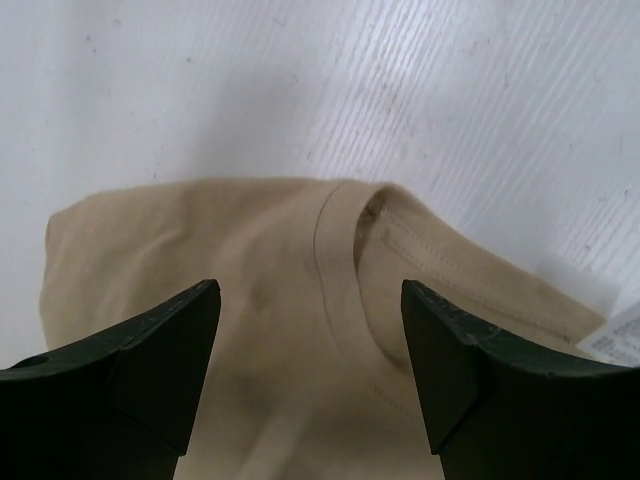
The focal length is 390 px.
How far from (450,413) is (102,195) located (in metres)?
0.193

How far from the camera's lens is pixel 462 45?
0.507 ft

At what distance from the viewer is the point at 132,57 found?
0.191 m

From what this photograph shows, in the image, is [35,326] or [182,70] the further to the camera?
[35,326]

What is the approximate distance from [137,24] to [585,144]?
20.7cm

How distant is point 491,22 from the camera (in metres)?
0.151

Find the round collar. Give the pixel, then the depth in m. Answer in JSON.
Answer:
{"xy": [336, 260], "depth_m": 0.165}

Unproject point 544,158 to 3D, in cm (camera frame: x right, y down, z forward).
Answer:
(8.8, -3.4, 15.3)

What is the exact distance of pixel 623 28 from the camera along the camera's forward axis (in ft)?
0.462

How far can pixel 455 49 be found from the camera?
0.155m

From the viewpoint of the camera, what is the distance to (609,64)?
143 mm

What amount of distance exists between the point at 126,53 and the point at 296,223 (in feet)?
0.409

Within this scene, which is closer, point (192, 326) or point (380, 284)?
point (192, 326)

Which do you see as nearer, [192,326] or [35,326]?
[192,326]

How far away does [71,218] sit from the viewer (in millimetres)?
194

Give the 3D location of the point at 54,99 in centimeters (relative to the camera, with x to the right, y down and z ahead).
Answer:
(-14.3, -7.8, 20.7)

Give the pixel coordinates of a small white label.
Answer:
(615, 335)

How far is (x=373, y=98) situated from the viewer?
16.6 centimetres

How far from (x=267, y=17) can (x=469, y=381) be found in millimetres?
168
